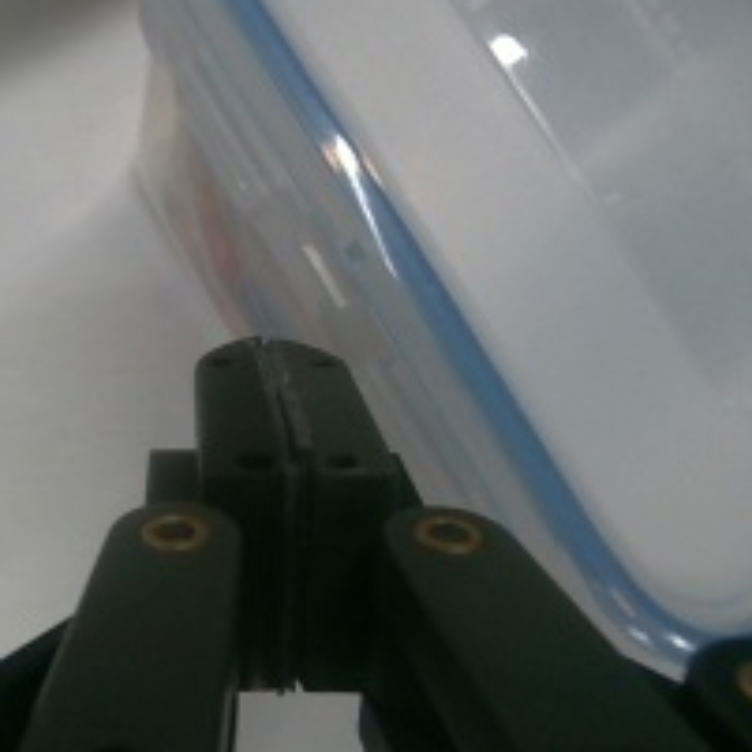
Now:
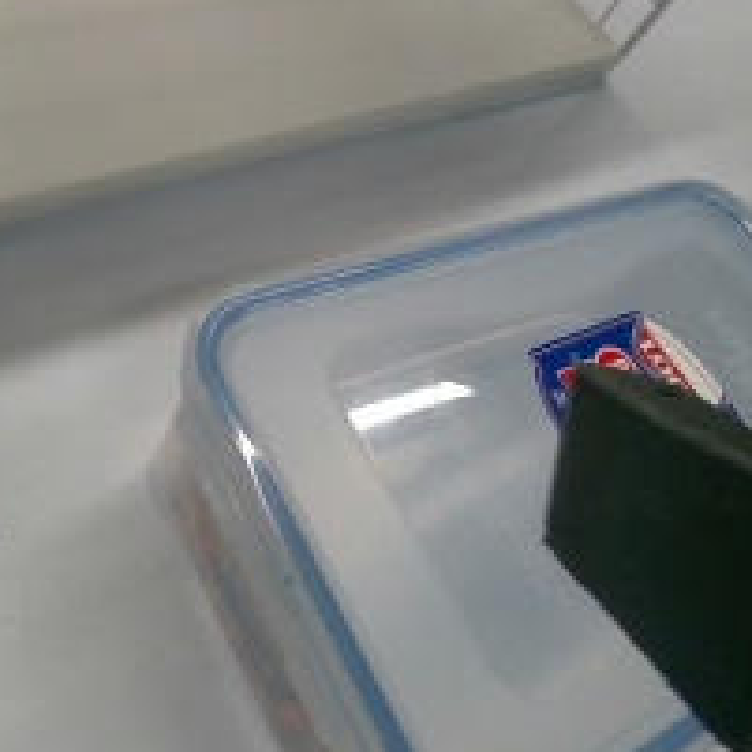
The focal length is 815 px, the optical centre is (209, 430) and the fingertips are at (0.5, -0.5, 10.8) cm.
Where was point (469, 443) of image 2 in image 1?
[670, 32]
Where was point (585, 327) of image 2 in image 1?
out of view
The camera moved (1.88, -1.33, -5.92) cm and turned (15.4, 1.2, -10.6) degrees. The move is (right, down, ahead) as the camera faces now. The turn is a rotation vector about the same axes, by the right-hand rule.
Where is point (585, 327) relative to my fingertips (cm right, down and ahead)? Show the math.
Same point in image 1: out of view, so can't triangulate
Depth by eye ≈ 20.0 cm
Right of the camera = (x − centre x) × depth / focal length = (585 − 209) × 20.0 / 815 = 9.2 cm
Down from the camera = (y − centre y) × depth / focal length = (327 − 430) × 20.0 / 815 = -2.5 cm
From the fingertips = (right, down, depth) − fingertips = (9.2, -2.5, 20.0) − (0.5, -0.5, 10.8) = (8.7, -2.0, 9.2) cm
Between the fingers? no
